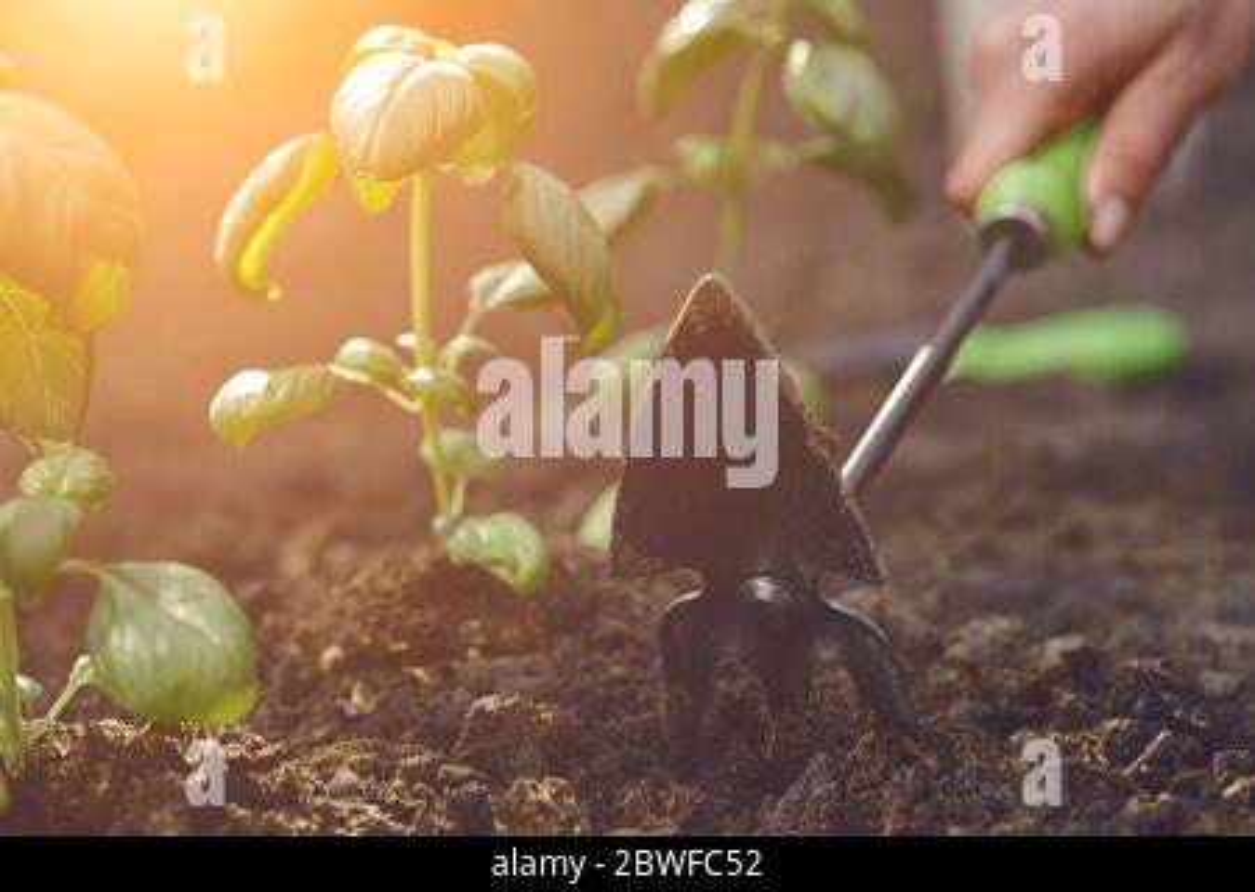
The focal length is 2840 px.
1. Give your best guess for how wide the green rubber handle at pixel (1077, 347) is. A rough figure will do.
33 mm
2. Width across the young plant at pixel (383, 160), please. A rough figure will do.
111 mm
